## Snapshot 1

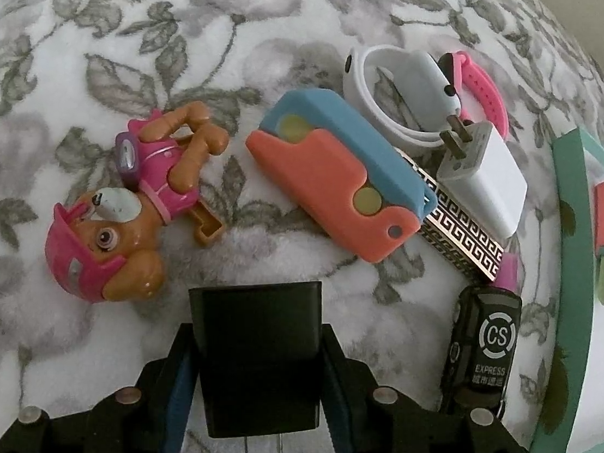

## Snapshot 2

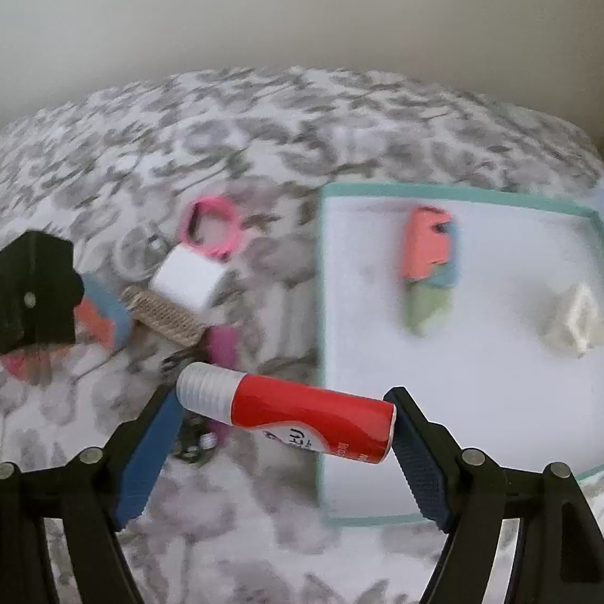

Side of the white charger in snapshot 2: left.
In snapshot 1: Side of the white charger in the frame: right.
